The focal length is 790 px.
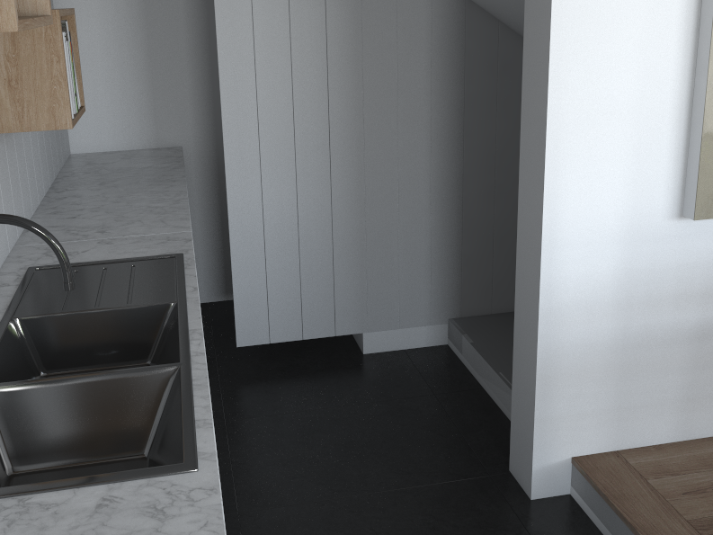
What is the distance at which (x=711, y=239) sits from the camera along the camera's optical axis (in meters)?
2.56

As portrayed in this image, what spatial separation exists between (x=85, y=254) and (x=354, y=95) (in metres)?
1.43

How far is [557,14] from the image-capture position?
7.24 ft

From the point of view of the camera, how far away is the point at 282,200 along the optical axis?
3445 millimetres

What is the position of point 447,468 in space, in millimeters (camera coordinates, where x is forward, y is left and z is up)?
(2895, -322, -710)

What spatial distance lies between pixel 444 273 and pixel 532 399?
1.20 m

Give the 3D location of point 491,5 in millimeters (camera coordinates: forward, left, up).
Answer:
(3241, -555, 1081)

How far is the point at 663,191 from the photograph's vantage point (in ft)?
8.08

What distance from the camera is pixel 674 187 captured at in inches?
97.2

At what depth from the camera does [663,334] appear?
2.63m

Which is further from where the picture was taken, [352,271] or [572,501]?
[352,271]

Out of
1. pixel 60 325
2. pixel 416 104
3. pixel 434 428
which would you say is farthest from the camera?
pixel 416 104

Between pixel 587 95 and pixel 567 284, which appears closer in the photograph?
pixel 587 95

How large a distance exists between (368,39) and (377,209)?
2.47ft

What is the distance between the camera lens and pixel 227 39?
3171 mm

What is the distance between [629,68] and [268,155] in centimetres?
158

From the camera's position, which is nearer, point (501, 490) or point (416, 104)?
point (501, 490)

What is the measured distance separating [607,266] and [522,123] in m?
0.52

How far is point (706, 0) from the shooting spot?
7.46 feet

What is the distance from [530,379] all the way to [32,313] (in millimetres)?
1534

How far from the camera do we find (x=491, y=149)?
3.59 m

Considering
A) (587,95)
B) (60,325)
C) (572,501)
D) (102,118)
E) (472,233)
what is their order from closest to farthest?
1. (60,325)
2. (587,95)
3. (572,501)
4. (472,233)
5. (102,118)

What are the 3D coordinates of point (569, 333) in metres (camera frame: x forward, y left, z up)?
(2.55, -0.67, -0.20)
